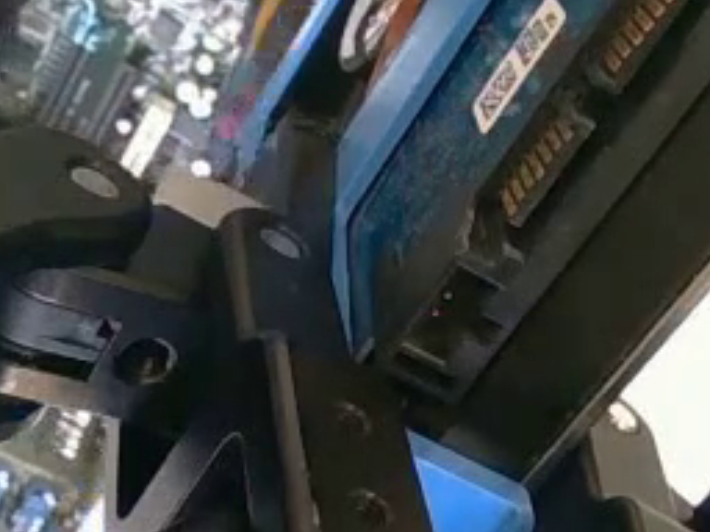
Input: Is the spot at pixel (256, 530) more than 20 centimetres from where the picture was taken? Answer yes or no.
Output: No.
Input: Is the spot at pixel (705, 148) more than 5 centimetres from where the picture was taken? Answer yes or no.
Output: Yes.
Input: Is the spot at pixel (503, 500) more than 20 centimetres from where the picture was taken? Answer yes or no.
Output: No.
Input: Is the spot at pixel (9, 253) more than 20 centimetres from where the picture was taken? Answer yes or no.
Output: No.
